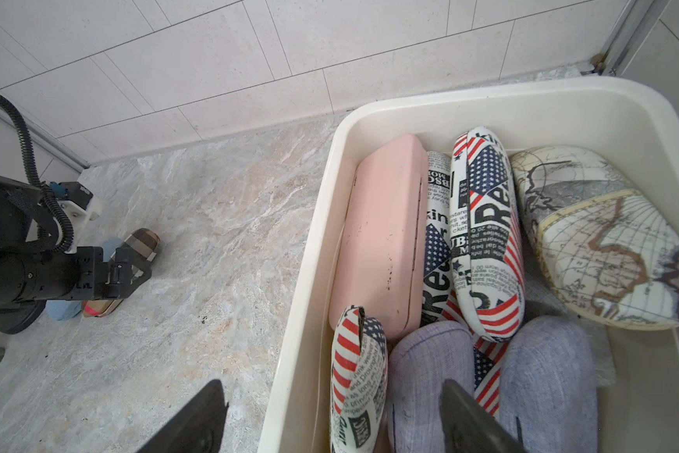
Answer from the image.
On screen, must the cream-white tub seen at (317, 236) move down or up to reach the small flag-print case seen at (358, 378)?
Down
Comparing the pink case seen at (378, 236) with the map-print case seen at (605, 236), which one lies closer to the fingertips of the gripper?
The pink case
Taking the pink case seen at (378, 236) as the reference, is the small flag-print case seen at (358, 378) closer or farther from the camera's point of view?
Closer
Measured against the small flag-print case seen at (358, 378), does the map-print case seen at (605, 236) sit left or right in the frame?
Right
Going by the photo, to move the map-print case seen at (605, 236) to where the cream-white tub seen at (317, 236) is, would you go right or left?
Left
Is the small flag-print case seen at (358, 378) supposed to come closer to the camera or go farther from the camera to get to the cream-white tub seen at (317, 236)?
Farther
